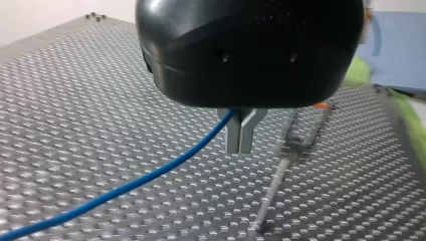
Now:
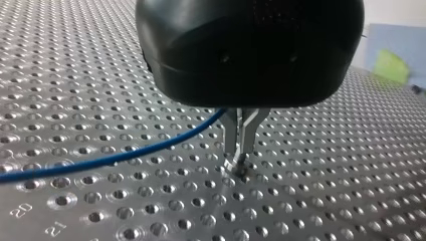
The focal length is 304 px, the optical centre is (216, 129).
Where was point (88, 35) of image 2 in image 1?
[117, 109]
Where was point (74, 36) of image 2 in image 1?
[109, 115]
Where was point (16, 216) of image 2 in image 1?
out of view
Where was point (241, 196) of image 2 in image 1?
out of view
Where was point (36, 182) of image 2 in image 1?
out of view
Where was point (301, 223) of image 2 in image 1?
out of view
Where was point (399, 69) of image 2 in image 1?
[361, 67]
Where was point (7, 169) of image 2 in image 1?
out of view
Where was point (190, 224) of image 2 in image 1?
out of view
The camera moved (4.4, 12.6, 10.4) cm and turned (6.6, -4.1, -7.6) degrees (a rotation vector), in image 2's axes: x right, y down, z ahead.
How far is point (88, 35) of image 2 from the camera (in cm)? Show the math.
Match in image 1: (117, 109)
Lens distortion: small
Corrected for the turn = (117, 109) rotated by (-6.6, 4.1, 7.6) degrees = (142, 133)
Shift in y = 133 - 35 = 98 px
Pixels from centre = 133 - 129 = 4 px
Depth = (focal length * move down - pixels from centre * move ahead) / shift = (304 * 12.6 - 4 * 10.4) / 98 = (3830.4 - 41.6) / 98 = 3788.8 / 98 = 38.7 cm
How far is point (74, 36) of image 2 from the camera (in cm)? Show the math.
Match in image 1: (109, 115)
Lens distortion: small
Corrected for the turn = (109, 115) rotated by (-6.6, 4.1, 7.6) degrees = (133, 138)
Shift in y = 138 - 36 = 102 px
Pixels from centre = 138 - 129 = 9 px
Depth = (focal length * move down - pixels from centre * move ahead) / shift = (304 * 12.6 - 9 * 10.4) / 102 = (3830.4 - 93.6) / 102 = 3736.8 / 102 = 36.6 cm
